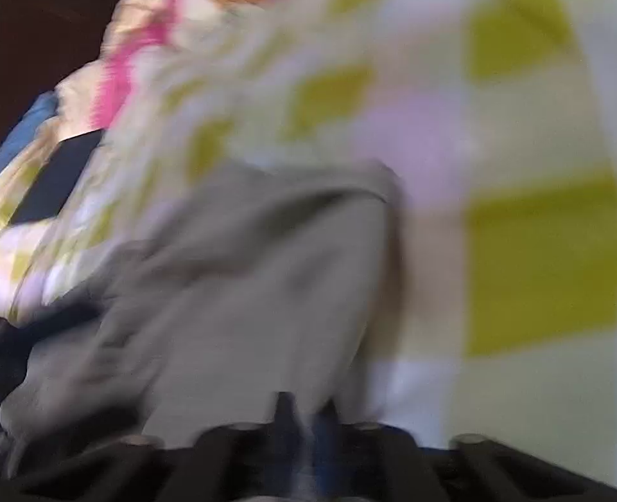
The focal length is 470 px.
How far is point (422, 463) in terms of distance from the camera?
0.076m

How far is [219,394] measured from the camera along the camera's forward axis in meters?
0.165

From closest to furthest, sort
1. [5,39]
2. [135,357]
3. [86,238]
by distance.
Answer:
[135,357]
[86,238]
[5,39]

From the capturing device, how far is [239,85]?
0.360 m

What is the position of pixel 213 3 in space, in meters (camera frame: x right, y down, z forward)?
(-0.162, -0.436, 0.747)

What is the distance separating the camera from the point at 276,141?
10.30 inches

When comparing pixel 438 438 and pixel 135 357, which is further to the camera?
pixel 135 357

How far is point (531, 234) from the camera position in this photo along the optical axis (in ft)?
0.437

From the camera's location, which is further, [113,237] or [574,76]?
[113,237]

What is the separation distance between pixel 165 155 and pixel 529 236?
324 millimetres

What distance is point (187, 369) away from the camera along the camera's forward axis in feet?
0.603

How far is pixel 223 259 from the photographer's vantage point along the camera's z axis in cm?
19.1

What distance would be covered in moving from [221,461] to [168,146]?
0.355 metres

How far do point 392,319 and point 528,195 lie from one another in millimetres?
60

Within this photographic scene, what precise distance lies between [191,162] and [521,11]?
246 mm

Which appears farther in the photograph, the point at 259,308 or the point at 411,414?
the point at 259,308

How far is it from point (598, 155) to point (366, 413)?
0.354 ft

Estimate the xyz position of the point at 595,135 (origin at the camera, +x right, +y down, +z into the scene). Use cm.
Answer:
(8.8, -3.7, 12.6)

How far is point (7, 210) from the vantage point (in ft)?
2.747

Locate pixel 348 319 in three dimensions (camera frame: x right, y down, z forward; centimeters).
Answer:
(1.2, 2.1, 14.8)

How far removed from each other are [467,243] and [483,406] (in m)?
0.053

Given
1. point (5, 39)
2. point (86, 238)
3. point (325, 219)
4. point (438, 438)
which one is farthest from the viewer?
point (5, 39)

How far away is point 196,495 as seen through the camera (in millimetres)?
64
